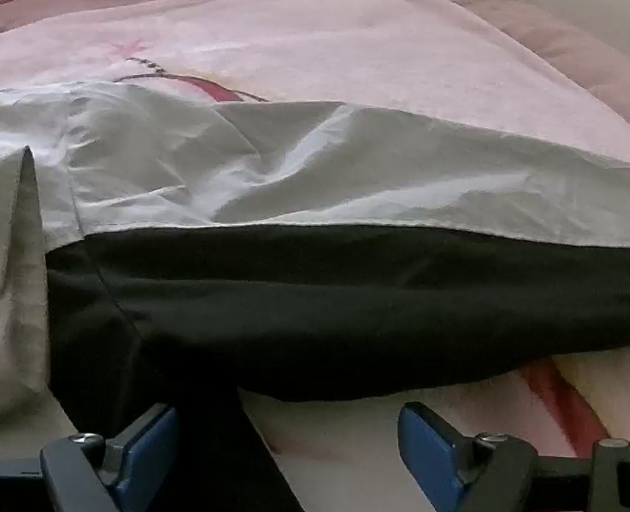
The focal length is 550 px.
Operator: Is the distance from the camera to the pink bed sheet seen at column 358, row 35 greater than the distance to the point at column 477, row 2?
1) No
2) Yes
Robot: 1
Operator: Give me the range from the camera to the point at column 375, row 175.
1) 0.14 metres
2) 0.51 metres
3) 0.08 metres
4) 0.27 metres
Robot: 4
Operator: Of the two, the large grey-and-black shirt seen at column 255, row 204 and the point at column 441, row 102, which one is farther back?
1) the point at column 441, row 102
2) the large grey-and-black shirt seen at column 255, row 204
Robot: 1
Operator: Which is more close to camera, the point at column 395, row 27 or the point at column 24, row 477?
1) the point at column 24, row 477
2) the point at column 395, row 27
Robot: 1
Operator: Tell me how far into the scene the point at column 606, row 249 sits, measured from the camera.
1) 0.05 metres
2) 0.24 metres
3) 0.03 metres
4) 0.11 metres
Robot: 2
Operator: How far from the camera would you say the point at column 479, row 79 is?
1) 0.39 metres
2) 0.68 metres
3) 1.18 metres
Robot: 1
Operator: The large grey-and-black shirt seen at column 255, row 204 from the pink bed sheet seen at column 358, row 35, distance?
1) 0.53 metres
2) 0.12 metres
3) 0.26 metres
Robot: 3
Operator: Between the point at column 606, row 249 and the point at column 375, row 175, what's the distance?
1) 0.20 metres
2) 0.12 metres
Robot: 2
